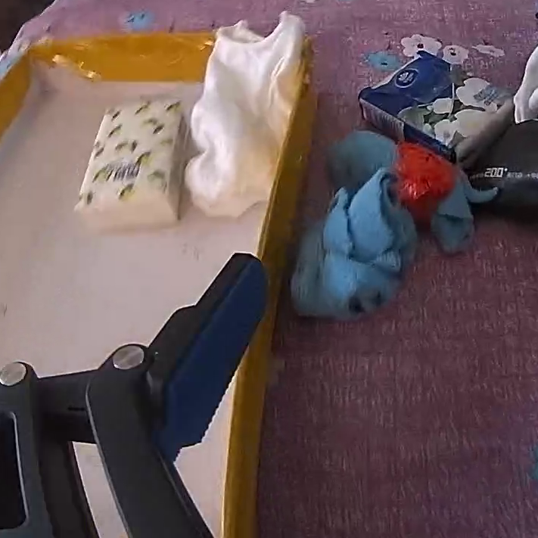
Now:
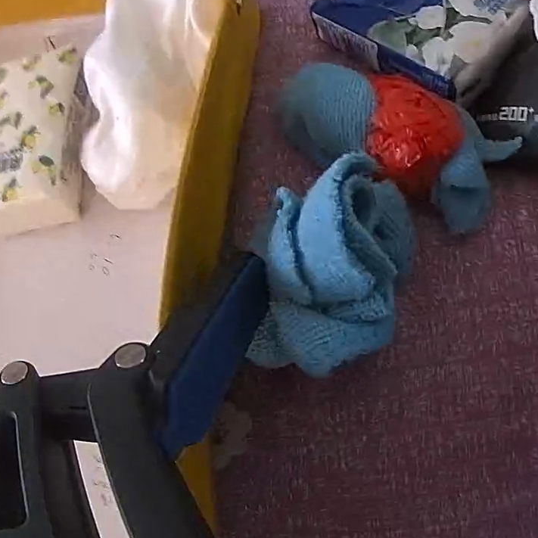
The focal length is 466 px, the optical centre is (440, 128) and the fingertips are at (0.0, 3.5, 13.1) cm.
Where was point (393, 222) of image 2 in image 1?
[401, 226]
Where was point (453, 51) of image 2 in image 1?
[456, 129]
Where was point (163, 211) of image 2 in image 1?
[246, 219]
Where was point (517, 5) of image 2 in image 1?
[506, 99]
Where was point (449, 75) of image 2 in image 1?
[451, 145]
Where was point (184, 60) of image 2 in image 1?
[267, 119]
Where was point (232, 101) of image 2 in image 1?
[301, 151]
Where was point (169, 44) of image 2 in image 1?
[256, 107]
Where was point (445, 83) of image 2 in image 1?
[448, 150]
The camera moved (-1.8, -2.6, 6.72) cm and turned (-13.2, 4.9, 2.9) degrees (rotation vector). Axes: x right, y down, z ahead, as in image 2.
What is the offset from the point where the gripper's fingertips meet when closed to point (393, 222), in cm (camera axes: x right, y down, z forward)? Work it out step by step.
Match in image 1: (401, 226)
Lens distortion: small
Without the rotation = (401, 226) rotated by (13.2, -4.9, -2.9) degrees = (364, 120)
Disparity in y = 120 - 222 = -102 px
Pixels from centre = 120 - 128 = -8 px
Depth = (focal length × move down - pixels from centre × move ahead) / disparity = (466 × (-2.6) - (-8) × 6.72) / (-102) = (-1211.6 - (-53.76)) / (-102) = -1157.84 / (-102) = 11.4 cm
Right of the camera = (x - centre x) × depth / focal length = (393 - 440) × 11.4 / 466 = -1.1 cm
Down from the camera = (y - centre y) × depth / focal length = (222 - 128) × 11.4 / 466 = 2.3 cm
From the fingertips = (right, down, depth) - fingertips = (-1.1, 2.3, 11.4) - (0.0, 3.5, 13.1) = (-1.1, -1.2, -1.7) cm
Between the fingers? maybe
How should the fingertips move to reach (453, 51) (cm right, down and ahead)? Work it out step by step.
Match in image 1: (456, 129)
Lens distortion: small
Without the rotation = (456, 129) rotated by (13.2, -4.9, -2.9) degrees = (413, 20)
Disparity in x = 413 - 453 = -40 px
Pixels from centre = 413 - 440 = -27 px
Depth = (focal length × move right - pixels from centre × move ahead) / disparity = (466 × (-1.8) - (-27) × 6.72) / (-40) = (-838.8 - (-181.44)) / (-40) = -657.36 / (-40) = 16.4 cm
Right of the camera = (x - centre x) × depth / focal length = (453 - 440) × 16.4 / 466 = 0.5 cm
Down from the camera = (y - centre y) × depth / focal length = (51 - 128) × 16.4 / 466 = -2.7 cm
From the fingertips = (right, down, depth) - fingertips = (0.5, -2.7, 16.4) - (0.0, 3.5, 13.1) = (0.5, -6.2, 3.3) cm
Between the fingers? no
